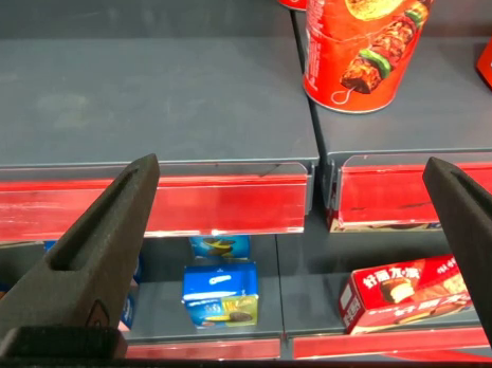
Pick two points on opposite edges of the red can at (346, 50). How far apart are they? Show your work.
True size ≈ 6.4 cm
Endpoints: (307, 50), (414, 50)
Size in pixels = 414 − 307 = 107 px
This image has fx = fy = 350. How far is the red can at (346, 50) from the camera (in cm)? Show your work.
Distance from the camera = focal length × true size ÷ size in pixels = 350 × 6.4 ÷ 107 = 20.9 cm
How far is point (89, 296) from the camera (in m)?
0.07
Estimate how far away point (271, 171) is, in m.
0.20
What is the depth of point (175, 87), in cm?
24.5
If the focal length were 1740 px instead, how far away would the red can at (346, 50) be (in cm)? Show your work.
Distance from the camera = focal length × true size ÷ size in pixels = 1740 × 6.4 ÷ 107 = 104.1 cm
